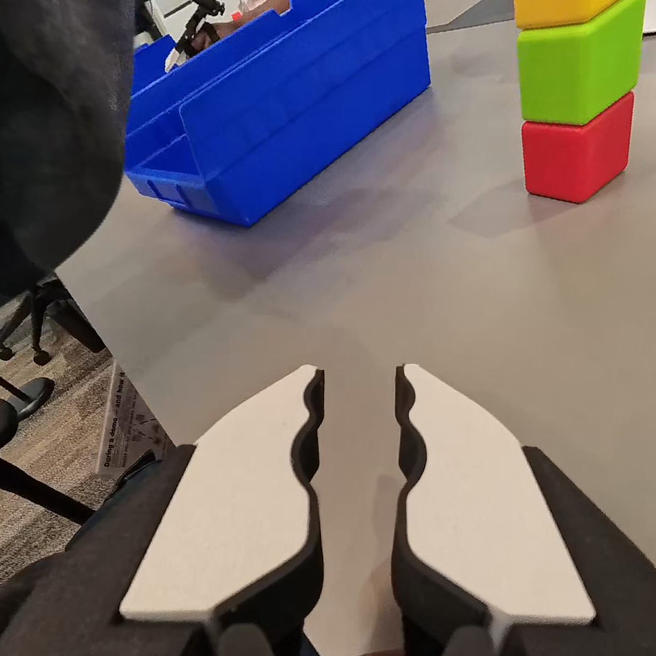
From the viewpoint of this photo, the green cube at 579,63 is 9 inches away.
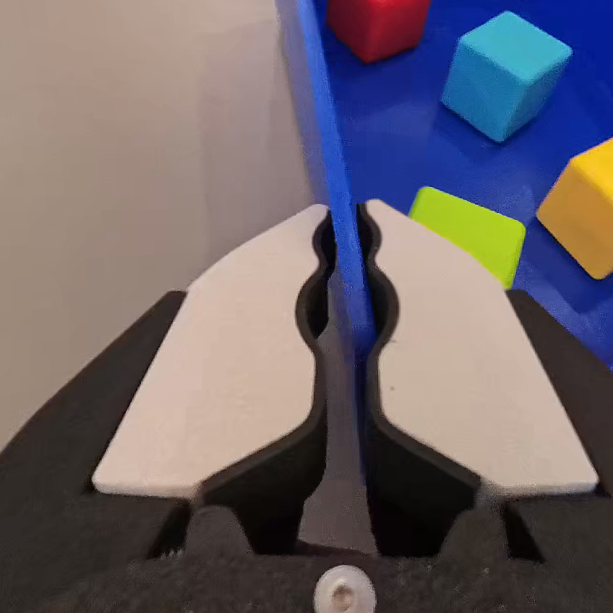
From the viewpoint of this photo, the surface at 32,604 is 2 inches away.
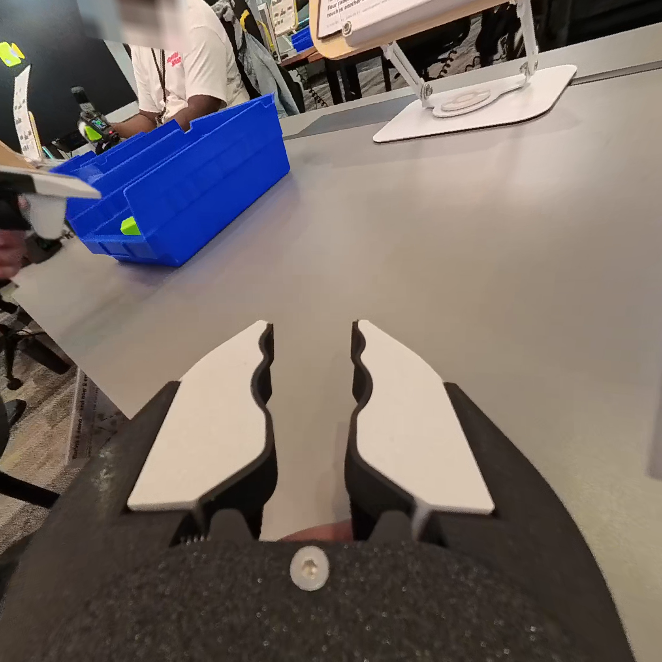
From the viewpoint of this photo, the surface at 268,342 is 5 inches away.
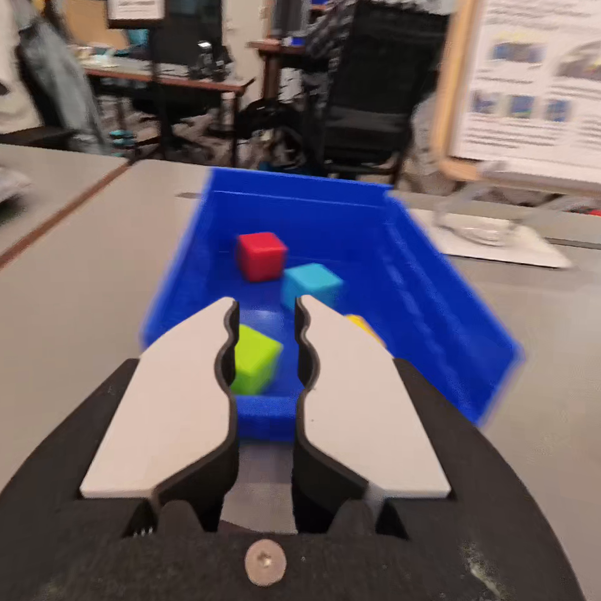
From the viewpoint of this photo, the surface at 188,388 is 3 inches away.
